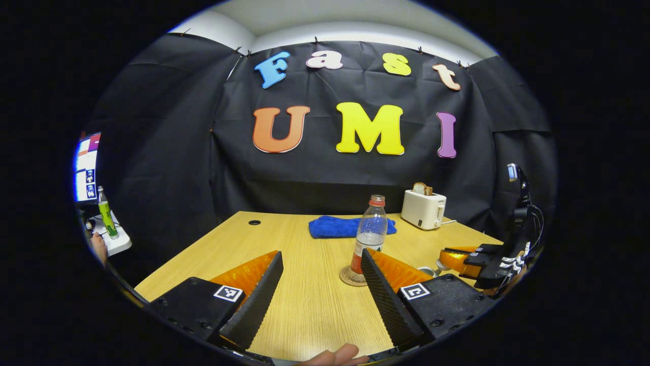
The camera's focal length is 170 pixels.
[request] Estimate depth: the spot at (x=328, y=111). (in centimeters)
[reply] Roughly 72.4 cm.
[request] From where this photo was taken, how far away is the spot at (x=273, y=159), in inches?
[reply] Roughly 28.8 in.
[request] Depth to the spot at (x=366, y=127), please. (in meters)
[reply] Roughly 0.720 m.
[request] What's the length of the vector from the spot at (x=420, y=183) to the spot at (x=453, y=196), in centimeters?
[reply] Roughly 28.6 cm.
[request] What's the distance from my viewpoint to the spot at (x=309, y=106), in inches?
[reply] Roughly 28.7 in.
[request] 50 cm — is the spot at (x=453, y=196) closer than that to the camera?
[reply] No.
